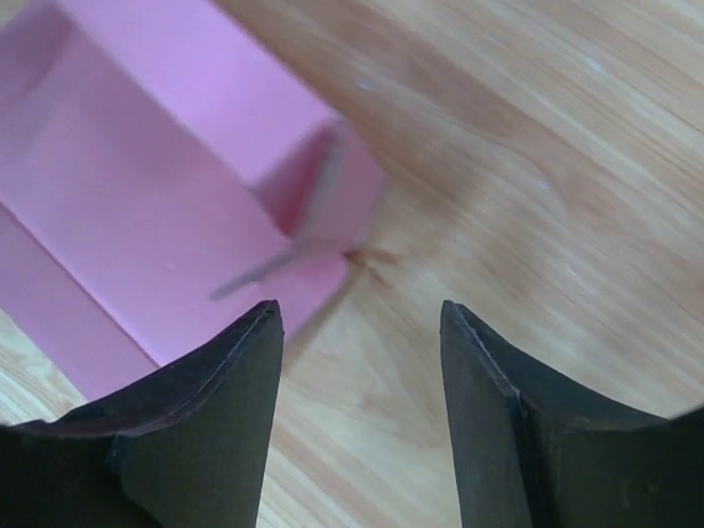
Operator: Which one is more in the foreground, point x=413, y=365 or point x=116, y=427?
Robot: point x=116, y=427
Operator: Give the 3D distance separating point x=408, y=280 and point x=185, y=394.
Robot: 11.2 cm
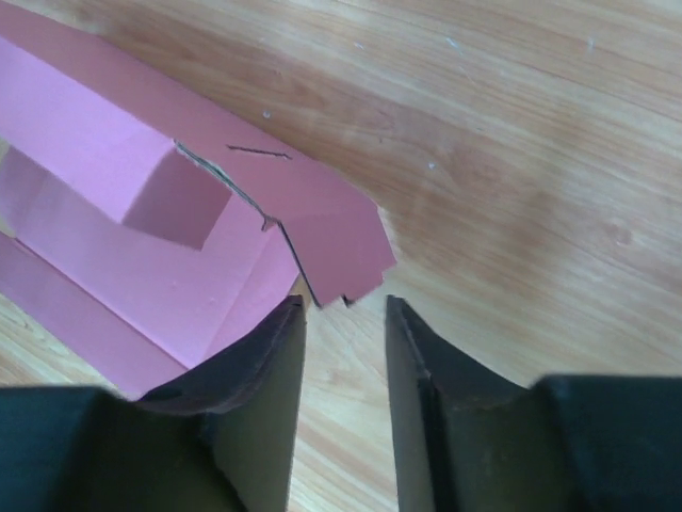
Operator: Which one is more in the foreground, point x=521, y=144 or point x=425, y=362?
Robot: point x=425, y=362
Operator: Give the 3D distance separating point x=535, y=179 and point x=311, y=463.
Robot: 15.6 cm
